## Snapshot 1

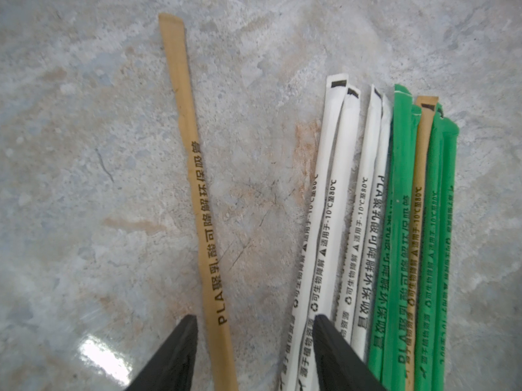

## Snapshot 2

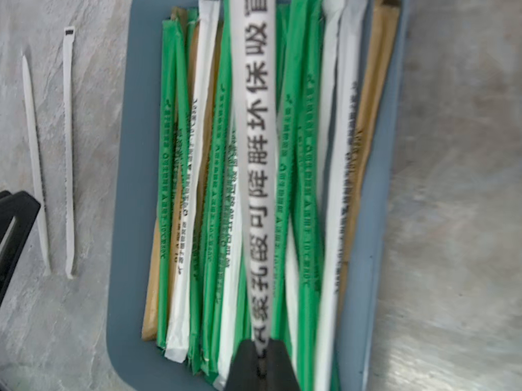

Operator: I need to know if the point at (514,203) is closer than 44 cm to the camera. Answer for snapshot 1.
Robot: Yes.
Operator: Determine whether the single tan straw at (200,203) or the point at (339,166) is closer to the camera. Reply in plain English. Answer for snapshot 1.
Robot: The single tan straw at (200,203) is closest.
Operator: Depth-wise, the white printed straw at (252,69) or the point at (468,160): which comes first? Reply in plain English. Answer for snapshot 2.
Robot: It's the white printed straw at (252,69).
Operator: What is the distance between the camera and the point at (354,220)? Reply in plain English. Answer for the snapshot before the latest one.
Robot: That's 14 cm.
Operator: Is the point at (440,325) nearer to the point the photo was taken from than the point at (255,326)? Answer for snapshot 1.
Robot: No.
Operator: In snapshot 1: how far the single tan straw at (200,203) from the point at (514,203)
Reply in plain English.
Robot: I'd say 25 cm.
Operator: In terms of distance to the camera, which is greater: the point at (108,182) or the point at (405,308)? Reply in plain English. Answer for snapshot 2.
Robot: The point at (108,182) is deeper.
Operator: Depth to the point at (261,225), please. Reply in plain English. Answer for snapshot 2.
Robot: 7 cm, roughly.
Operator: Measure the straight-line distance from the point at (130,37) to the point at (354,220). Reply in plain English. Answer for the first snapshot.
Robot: 17 cm
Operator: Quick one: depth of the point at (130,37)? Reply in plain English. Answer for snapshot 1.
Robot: Approximately 13 cm.
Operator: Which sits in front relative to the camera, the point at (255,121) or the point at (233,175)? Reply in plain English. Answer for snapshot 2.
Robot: Closer: the point at (255,121)
